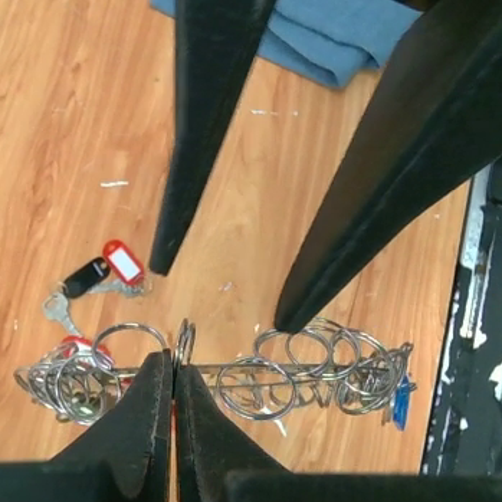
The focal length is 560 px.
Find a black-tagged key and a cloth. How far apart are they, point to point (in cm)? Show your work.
Black-tagged key: at (78, 282), depth ≈ 49.7 cm
Cloth: at (334, 28), depth ≈ 46.8 cm
Gap across the image ≈ 30.5 cm
Depth gap = 49.7 − 46.8 = 2.9 cm
Total distance = √(gap across the image² + depth gap²) = √(30.5² + 2.9²) = 30.6 cm
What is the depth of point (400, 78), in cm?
11.1
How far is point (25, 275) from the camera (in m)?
0.518
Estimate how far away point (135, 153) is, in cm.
51.5
